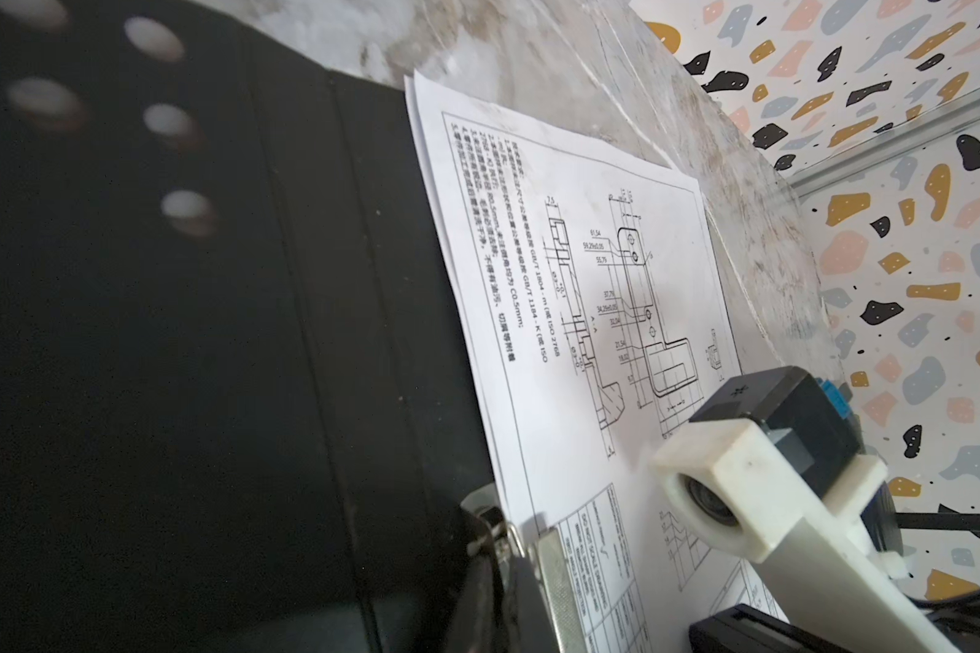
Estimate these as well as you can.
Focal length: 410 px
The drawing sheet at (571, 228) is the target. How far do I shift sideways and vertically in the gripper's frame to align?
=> right: 2.8 centimetres, up: 5.6 centimetres
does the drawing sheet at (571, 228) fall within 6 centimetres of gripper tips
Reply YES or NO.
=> NO
